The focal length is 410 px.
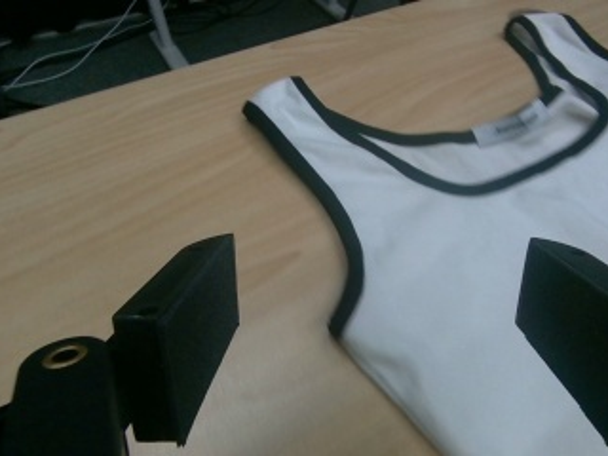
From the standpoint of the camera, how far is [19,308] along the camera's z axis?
20.3cm

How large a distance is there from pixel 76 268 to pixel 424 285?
0.569ft

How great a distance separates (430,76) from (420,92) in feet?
0.077

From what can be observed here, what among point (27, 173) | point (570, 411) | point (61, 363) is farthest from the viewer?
point (27, 173)

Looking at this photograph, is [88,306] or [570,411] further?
[88,306]

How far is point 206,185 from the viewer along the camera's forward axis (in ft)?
0.813

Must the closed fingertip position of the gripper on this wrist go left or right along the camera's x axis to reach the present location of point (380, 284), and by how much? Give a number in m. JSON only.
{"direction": "right", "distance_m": 0.019}

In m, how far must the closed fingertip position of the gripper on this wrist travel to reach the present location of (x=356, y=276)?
0.093

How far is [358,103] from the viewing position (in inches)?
11.51

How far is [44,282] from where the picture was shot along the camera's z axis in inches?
8.32

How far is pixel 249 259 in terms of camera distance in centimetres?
21.4

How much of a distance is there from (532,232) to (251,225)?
0.154 meters

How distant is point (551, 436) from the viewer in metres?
0.152

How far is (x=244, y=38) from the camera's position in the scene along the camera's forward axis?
1.726 m

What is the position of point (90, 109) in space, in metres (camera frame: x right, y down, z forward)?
(-0.147, -0.082, 0.297)

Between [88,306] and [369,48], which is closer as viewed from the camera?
[88,306]

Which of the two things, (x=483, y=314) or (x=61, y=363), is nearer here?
(x=61, y=363)

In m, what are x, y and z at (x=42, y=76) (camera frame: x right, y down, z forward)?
(-0.961, -0.560, 1.603)

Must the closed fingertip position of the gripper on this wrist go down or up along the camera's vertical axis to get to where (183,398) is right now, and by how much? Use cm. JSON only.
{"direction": "down", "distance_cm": 2.2}

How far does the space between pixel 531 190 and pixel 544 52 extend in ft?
0.522

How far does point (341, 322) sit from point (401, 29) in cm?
28.5

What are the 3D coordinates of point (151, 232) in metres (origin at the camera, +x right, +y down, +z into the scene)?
(-0.081, 0.003, 0.228)

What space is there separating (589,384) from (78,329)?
0.198 m

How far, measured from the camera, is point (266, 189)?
244 millimetres

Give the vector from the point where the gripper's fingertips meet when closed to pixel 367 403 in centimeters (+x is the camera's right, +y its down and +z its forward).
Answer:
(0.7, 6.5, 5.5)

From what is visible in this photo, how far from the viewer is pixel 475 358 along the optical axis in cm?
17.6

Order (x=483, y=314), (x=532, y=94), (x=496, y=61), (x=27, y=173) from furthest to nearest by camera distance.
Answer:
1. (x=496, y=61)
2. (x=532, y=94)
3. (x=27, y=173)
4. (x=483, y=314)
